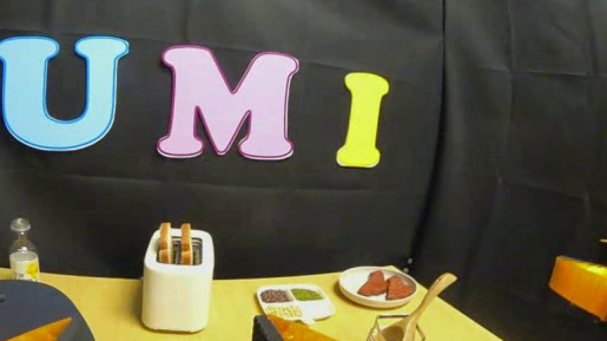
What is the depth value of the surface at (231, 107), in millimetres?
approx. 894 millimetres
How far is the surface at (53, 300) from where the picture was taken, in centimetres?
approx. 36.1 centimetres
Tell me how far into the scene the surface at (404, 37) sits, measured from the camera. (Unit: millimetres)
approx. 1059 millimetres
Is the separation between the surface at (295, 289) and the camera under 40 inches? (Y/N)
Y
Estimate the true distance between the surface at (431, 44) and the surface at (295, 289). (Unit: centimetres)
approx. 89.8 centimetres
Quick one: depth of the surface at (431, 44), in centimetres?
approx. 110.1 centimetres
